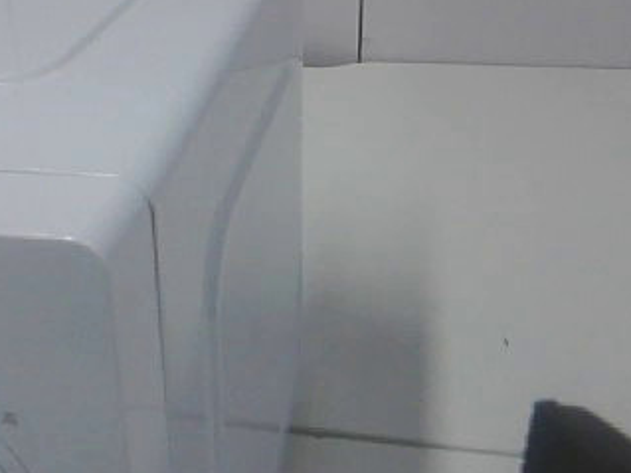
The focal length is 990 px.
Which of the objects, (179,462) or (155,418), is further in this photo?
(179,462)

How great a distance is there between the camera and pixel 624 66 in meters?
0.961

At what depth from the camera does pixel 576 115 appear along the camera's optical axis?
2.954 ft

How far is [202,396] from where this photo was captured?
11.41 inches

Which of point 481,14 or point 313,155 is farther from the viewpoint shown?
point 481,14

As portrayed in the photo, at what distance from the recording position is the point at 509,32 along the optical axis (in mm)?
944

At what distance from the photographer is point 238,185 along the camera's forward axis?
0.322 meters

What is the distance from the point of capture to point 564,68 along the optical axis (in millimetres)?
968

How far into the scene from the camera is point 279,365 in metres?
0.455

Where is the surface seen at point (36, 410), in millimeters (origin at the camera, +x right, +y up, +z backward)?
(-61, -38, -214)

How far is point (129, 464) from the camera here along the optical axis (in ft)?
0.723

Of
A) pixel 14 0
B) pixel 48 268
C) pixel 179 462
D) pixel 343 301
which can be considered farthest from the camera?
pixel 343 301

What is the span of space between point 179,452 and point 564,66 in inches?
30.52

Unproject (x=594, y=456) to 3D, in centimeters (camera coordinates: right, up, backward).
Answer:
(2.8, -2.2, -10.5)

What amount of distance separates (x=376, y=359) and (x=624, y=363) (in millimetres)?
138

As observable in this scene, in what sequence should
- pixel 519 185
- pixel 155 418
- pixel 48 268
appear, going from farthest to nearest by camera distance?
pixel 519 185 > pixel 155 418 > pixel 48 268

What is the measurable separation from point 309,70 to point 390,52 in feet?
0.287

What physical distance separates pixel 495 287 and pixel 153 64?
40.7 centimetres

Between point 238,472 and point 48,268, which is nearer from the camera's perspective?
point 48,268

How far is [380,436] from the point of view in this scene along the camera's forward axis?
0.523 metres

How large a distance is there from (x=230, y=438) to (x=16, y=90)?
144mm

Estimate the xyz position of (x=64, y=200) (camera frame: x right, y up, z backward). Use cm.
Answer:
(-5.5, 0.8, -21.1)

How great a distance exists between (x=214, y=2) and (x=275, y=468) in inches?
8.84
